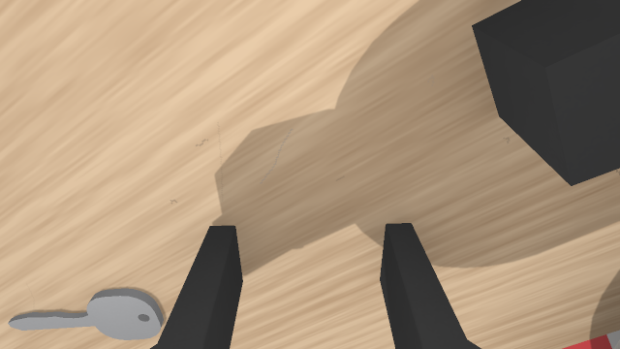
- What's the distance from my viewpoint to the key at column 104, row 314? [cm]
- About 13.0 centimeters from the camera.
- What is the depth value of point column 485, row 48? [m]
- It's 0.080 meters away.
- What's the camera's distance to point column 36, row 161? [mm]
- The camera is 102 millimeters from point column 36, row 161.
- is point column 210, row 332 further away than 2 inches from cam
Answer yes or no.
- yes
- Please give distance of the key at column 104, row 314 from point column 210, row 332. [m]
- Around 0.070 meters.
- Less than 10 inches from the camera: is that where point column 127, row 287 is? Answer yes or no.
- yes
